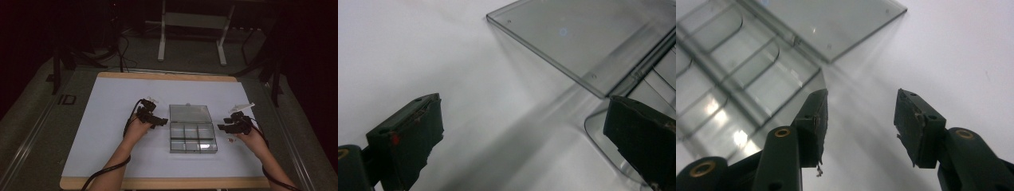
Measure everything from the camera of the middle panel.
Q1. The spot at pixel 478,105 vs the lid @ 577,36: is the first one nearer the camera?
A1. yes

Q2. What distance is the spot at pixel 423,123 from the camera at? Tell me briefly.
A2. About 7.3 cm from the camera.

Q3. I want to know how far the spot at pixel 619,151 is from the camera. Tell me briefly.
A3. Roughly 8.2 cm.

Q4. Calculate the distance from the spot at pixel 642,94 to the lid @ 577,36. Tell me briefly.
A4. About 8.6 cm.

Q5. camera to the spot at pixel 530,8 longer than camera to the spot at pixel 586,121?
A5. yes

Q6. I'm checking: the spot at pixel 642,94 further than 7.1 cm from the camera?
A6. yes

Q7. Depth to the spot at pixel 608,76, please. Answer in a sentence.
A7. The depth is 16.8 cm.

